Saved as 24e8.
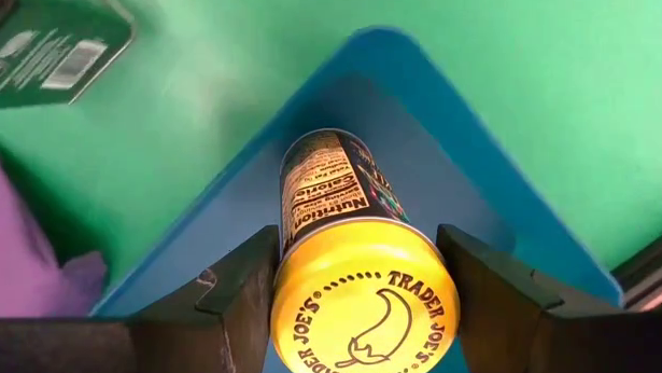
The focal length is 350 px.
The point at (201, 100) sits 19.2 cm from the camera.
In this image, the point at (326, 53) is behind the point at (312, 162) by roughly 5.1 cm.
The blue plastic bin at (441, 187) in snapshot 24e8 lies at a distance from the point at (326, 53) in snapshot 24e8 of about 10.4 cm.
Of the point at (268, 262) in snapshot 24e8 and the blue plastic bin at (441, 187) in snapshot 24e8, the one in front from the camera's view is the point at (268, 262) in snapshot 24e8.
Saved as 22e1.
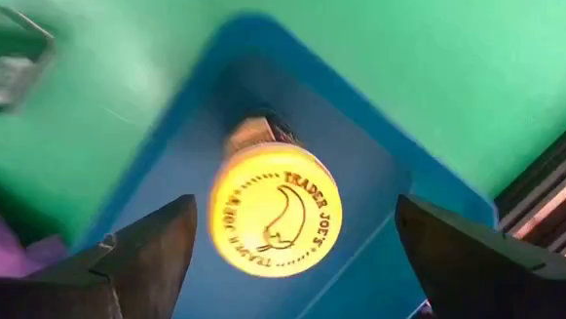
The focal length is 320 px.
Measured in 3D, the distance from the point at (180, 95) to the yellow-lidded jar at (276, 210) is 12.7 cm.
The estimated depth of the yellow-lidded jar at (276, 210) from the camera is 11.5 cm.
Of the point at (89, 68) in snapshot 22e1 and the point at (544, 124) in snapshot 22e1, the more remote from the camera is the point at (544, 124) in snapshot 22e1.
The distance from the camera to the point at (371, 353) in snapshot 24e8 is 8.9 cm.
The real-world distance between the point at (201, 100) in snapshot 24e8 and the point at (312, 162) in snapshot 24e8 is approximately 9.1 cm.
